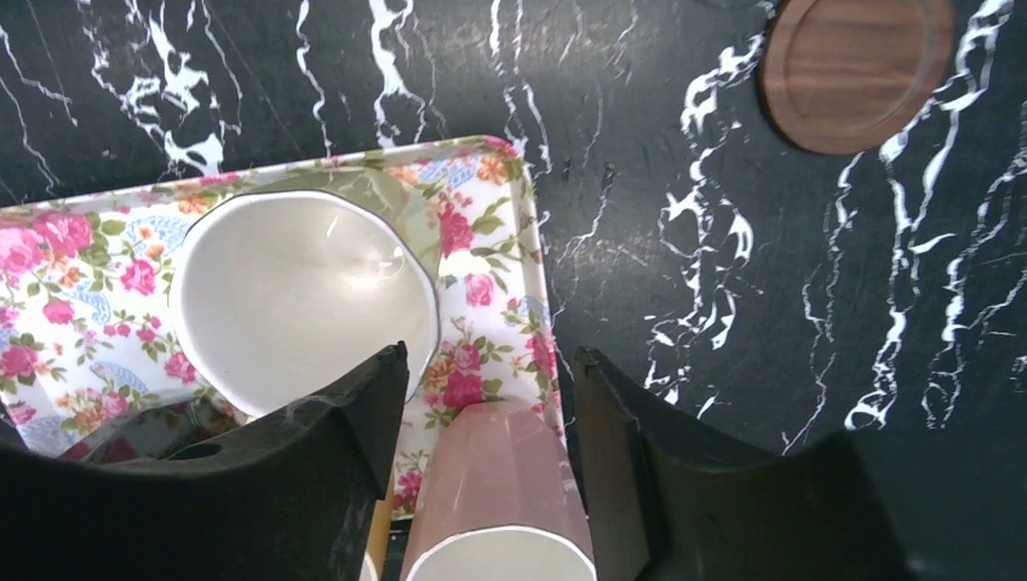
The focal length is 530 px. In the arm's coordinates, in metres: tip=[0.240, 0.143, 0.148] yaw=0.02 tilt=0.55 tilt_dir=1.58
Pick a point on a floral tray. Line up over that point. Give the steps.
Floral tray: at (95, 366)
Where the gripper would land: (495, 248)
Gap right in the image ≈ -0.223 m
Gap up in the image ≈ -0.064 m
Image right, in the arm's axes = (cos(yaw), sin(yaw)) = (cos(0.02), sin(0.02)) = (1.000, 0.020)
Image up, in the arm's axes = (-sin(yaw), cos(yaw)) = (-0.020, 1.000)
Move = gap right * image right + gap up * image up = -0.223 * (1.000, 0.020) + (-0.064) * (-0.020, 1.000) = (-0.222, -0.068) m
Target = tip + move = (0.240, 0.143) + (-0.222, -0.068) = (0.018, 0.075) m
Length of the move = sqrt((-0.222)^2 + (-0.068)^2) = 0.232 m
Lined up before moving (within 0.02 m)? 0.232 >= 0.02, so no
